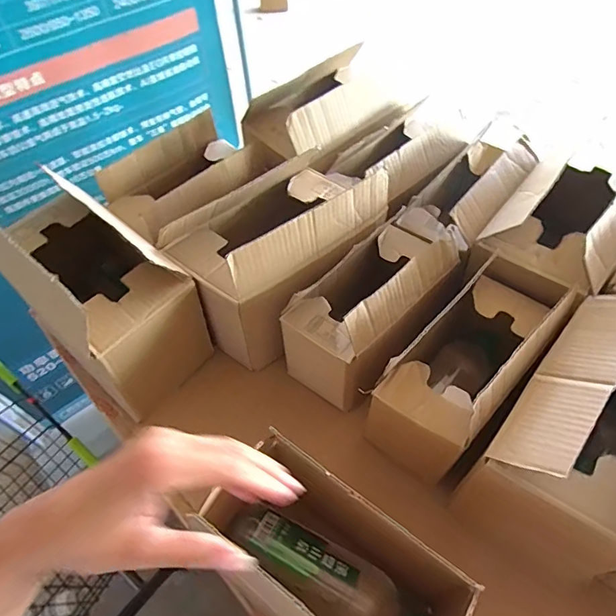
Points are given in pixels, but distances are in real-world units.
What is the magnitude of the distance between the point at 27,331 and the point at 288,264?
0.840 m

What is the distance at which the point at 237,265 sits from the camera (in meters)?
0.447

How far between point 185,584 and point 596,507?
0.994 meters

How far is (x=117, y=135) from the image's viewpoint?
2.898 feet

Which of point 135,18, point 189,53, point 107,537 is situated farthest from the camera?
point 189,53

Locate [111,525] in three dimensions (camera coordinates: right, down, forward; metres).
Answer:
(-0.103, 0.114, 0.237)

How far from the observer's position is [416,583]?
418 mm

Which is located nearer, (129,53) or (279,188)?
(279,188)

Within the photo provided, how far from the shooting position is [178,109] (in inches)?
36.76

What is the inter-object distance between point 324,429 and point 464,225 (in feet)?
1.004

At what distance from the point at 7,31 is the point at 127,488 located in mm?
777

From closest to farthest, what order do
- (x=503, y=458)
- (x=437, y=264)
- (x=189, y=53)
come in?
(x=503, y=458) → (x=437, y=264) → (x=189, y=53)

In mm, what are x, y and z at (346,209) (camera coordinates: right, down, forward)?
(43, -110, 501)

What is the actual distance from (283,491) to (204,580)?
3.192 feet

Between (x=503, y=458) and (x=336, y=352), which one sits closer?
(x=503, y=458)

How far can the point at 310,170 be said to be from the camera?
1.943 feet

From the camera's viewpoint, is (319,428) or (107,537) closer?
(107,537)

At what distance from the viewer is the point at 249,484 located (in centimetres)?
27.5

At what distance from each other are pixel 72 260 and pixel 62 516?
0.413m

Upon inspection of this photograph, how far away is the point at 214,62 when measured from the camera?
3.052 ft

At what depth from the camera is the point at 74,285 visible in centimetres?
60.9

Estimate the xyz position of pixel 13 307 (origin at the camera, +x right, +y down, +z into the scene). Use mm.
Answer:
(-639, -1, 980)

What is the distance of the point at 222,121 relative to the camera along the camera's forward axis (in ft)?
3.324
